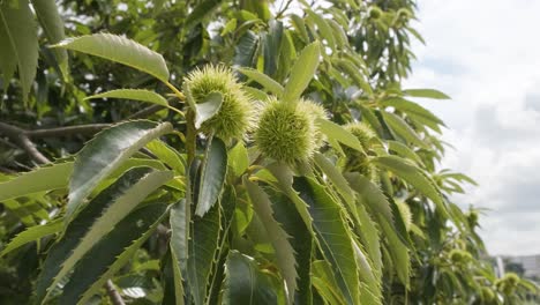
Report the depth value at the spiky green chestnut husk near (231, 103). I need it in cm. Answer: Around 69.2 cm
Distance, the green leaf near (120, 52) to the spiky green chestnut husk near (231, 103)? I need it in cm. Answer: Around 10.2 cm
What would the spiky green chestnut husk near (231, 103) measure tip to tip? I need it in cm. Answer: Around 6.2 cm
